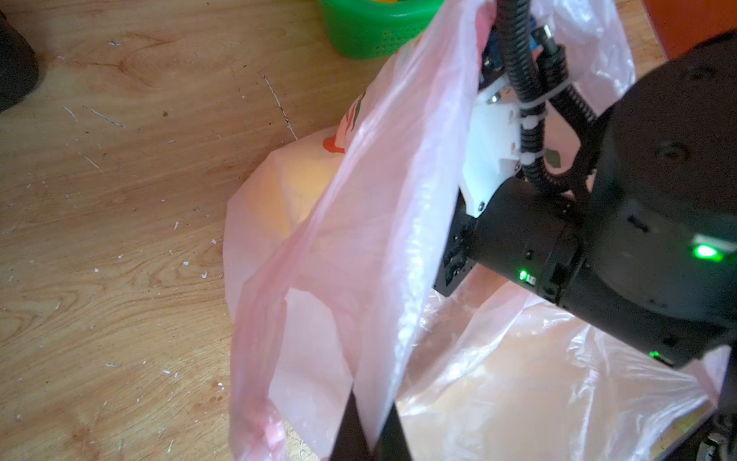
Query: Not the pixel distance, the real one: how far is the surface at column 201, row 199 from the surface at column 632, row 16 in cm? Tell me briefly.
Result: roughly 63.5 centimetres
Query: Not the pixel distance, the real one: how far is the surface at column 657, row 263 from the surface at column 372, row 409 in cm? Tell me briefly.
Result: roughly 9.3 centimetres
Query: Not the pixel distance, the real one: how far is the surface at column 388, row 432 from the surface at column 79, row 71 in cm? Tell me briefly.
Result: roughly 35.0 centimetres
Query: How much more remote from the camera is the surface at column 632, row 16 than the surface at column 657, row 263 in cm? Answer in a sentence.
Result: It's 32.8 centimetres deeper.
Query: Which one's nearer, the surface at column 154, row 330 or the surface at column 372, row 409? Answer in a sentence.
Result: The surface at column 372, row 409 is closer.
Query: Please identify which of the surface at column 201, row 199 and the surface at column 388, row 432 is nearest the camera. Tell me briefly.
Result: Closer: the surface at column 388, row 432
